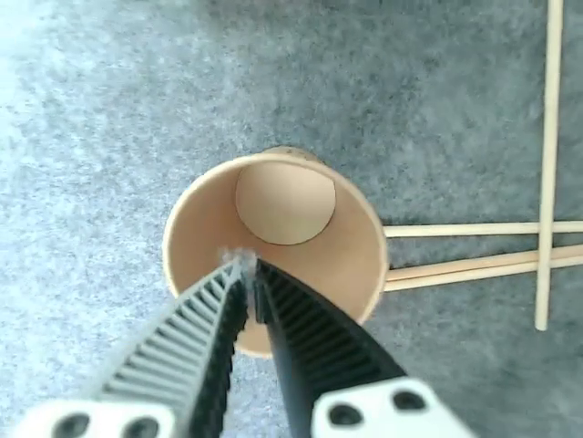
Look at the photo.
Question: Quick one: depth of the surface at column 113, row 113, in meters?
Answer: 0.220 m

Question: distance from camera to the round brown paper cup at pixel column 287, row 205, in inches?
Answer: 9.0 in

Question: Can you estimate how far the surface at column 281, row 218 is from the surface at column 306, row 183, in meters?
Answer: 0.024 m

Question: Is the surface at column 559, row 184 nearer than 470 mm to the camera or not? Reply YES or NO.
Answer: YES

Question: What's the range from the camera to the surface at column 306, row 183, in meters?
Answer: 0.223 m

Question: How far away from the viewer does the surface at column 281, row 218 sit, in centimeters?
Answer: 23.0 cm

